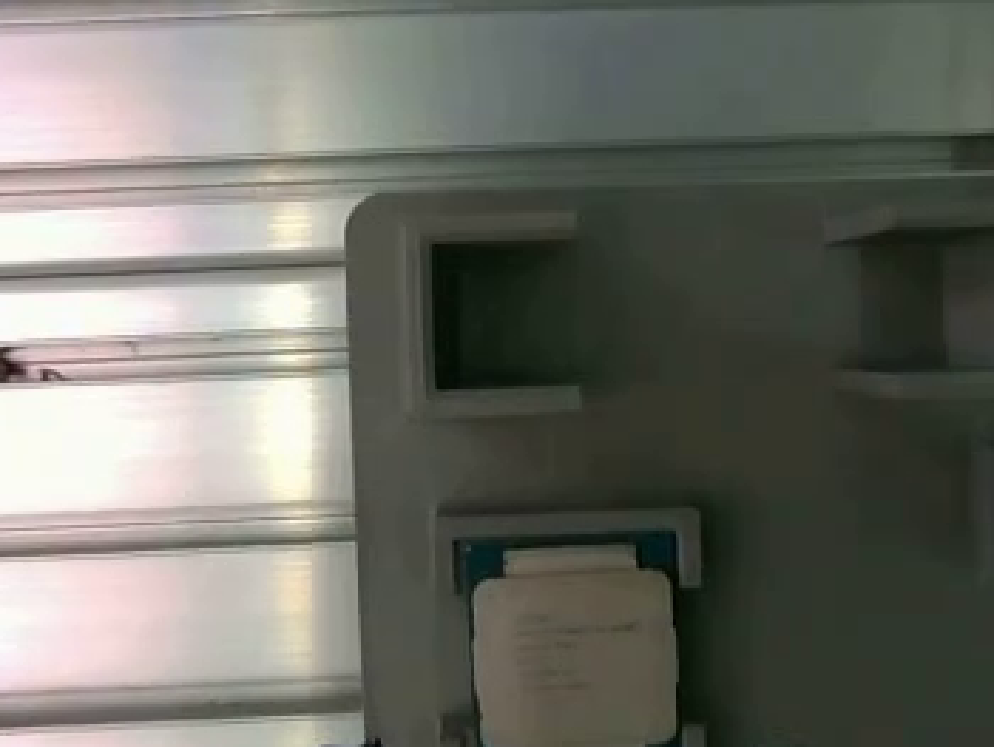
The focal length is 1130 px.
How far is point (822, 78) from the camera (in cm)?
25.8
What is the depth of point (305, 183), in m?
0.26
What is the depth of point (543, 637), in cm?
23.9
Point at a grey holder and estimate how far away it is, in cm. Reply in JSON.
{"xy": [958, 296], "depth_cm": 24.6}
